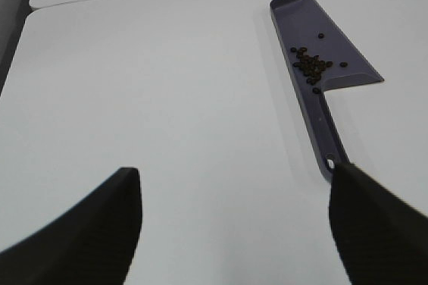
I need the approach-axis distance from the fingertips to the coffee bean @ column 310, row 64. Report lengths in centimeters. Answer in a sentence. Projected onto the approach axis, the distance from the fingertips to the coffee bean @ column 310, row 64 comes to 38.3 centimeters.
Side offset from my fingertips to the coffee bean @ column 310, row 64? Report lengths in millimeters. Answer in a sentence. The horizontal offset in the image from the tool tip to the coffee bean @ column 310, row 64 is 110 millimeters to the right.
